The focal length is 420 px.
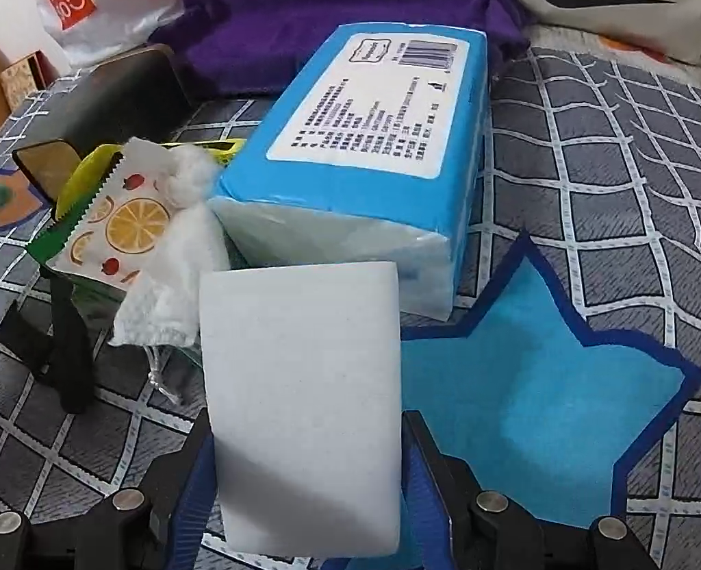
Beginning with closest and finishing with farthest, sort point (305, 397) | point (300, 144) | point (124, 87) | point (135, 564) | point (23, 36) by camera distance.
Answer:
point (135, 564) < point (305, 397) < point (300, 144) < point (124, 87) < point (23, 36)

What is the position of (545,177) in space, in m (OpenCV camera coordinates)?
(0.105, -0.058, 0.203)

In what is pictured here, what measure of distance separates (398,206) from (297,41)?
0.29m

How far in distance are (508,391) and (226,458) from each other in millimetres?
99

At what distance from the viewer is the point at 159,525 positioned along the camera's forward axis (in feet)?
0.20

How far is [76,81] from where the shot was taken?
0.42m

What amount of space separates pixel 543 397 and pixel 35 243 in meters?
0.21

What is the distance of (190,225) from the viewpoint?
0.15 m

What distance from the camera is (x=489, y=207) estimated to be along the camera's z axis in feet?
0.64

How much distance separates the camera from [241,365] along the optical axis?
10.2 centimetres

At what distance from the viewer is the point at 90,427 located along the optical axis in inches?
6.17

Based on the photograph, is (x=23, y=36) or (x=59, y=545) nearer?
(x=59, y=545)

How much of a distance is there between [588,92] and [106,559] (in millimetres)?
333

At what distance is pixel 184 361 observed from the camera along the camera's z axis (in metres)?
0.17

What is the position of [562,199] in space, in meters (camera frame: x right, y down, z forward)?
(0.108, -0.045, 0.193)

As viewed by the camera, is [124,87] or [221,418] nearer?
[221,418]

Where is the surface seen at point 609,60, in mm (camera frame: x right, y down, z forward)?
(229, -197, 279)

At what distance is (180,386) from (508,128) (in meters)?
0.23

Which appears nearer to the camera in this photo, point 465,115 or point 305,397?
point 305,397

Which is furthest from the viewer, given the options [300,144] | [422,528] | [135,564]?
[300,144]

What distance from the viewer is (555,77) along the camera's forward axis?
0.845 ft

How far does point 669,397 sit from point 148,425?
20.8cm

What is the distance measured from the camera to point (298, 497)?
96 mm
